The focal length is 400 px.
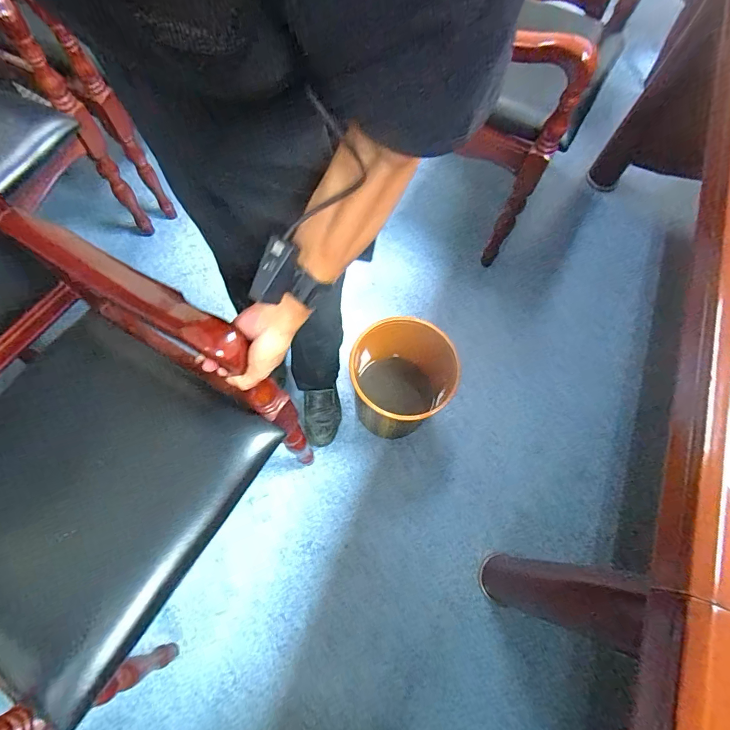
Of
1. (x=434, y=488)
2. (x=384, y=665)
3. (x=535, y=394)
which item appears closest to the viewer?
(x=384, y=665)

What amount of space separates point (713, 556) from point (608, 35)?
4.692ft

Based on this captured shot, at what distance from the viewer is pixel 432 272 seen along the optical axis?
1.399m

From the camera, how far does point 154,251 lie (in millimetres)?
1390

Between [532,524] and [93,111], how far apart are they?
5.254 feet

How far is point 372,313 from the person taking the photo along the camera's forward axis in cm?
135.3

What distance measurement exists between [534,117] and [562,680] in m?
1.372

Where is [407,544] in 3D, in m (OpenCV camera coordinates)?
(0.113, 0.487, 1.045)

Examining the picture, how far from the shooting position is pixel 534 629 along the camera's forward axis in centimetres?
96.7

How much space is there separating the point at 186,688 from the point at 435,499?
2.509 feet

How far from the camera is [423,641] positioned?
953 mm

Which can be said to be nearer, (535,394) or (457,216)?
(535,394)

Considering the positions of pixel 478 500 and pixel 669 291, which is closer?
pixel 478 500

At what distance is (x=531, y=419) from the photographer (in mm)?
1234

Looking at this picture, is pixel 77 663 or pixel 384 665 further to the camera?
pixel 384 665

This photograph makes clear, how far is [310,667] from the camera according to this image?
36.19 inches

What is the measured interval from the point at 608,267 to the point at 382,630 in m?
1.425

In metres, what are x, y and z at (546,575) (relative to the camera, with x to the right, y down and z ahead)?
(0.477, 0.560, 1.033)

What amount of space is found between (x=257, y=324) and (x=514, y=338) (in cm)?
108.0

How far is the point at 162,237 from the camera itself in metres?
1.397

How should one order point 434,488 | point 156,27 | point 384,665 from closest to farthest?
point 156,27 < point 384,665 < point 434,488

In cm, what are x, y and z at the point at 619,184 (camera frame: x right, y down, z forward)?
(100.9, -70.9, 165.7)

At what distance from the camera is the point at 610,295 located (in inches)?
57.20
